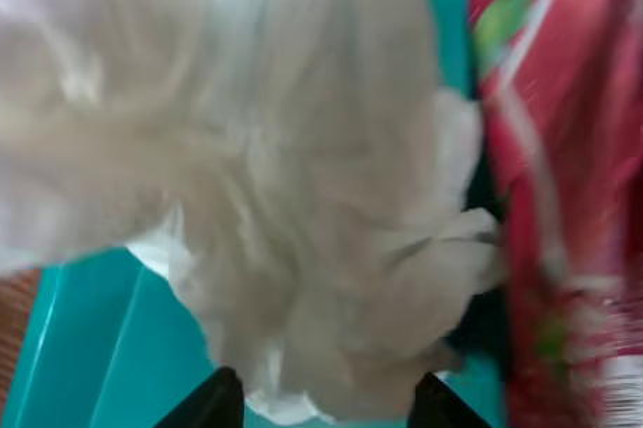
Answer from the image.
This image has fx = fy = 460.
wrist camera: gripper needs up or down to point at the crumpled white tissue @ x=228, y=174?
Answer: Up.
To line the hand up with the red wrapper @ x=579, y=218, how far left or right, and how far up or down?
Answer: 4.0 centimetres to the right / 4.3 centimetres up.
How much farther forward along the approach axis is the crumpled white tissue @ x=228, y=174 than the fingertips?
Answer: 2.2 centimetres.
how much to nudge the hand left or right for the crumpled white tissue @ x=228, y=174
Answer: 2.0 centimetres to the left.
